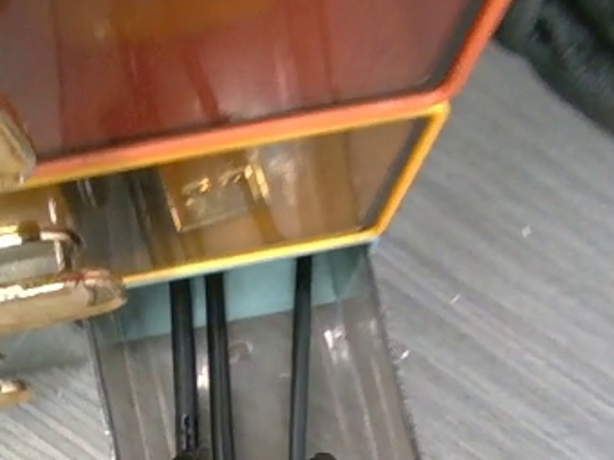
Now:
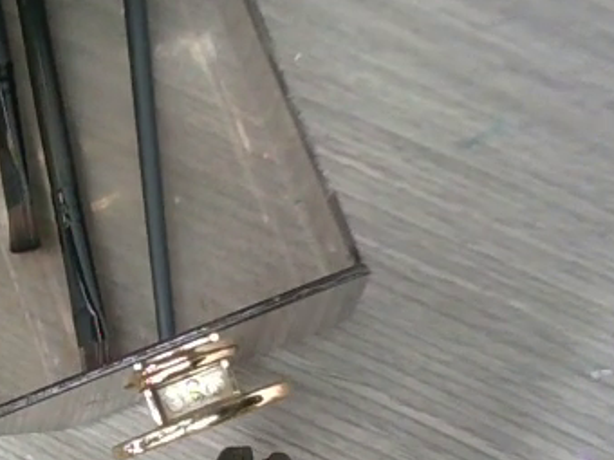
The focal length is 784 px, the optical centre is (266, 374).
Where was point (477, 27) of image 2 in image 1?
[548, 436]
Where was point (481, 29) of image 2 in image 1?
[551, 438]
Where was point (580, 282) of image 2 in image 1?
out of view
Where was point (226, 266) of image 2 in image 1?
out of view
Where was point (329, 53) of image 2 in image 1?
[436, 436]
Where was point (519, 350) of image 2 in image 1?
out of view
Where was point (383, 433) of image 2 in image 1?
out of view
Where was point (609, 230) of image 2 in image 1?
out of view
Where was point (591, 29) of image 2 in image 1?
out of view
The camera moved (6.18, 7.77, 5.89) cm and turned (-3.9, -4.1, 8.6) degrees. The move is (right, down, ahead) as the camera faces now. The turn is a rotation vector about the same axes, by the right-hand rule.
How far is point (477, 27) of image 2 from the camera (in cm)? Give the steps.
Match in image 1: (548, 436)
Lens distortion: small
Corrected for the turn = (548, 436) rotated by (3.9, 4.1, -8.6) degrees = (615, 335)
Disparity in y = 335 - 27 = 308 px
Pixels from centre = 335 - 374 = -39 px
Depth = (focal length * move down - pixels from centre * move ahead) / disparity = (784 * 7.77 - (-39) * 5.89) / 308 = (6091.68 - (-229.71)) / 308 = 6321.39 / 308 = 20.5 cm
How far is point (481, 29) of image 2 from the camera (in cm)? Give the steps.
Match in image 1: (551, 438)
Lens distortion: small
Corrected for the turn = (551, 438) rotated by (3.9, 4.1, -8.6) degrees = (618, 337)
Disparity in y = 337 - 29 = 308 px
Pixels from centre = 337 - 374 = -37 px
Depth = (focal length * move down - pixels from centre * move ahead) / disparity = (784 * 7.77 - (-37) * 5.89) / 308 = (6091.68 - (-217.93)) / 308 = 6309.61 / 308 = 20.5 cm
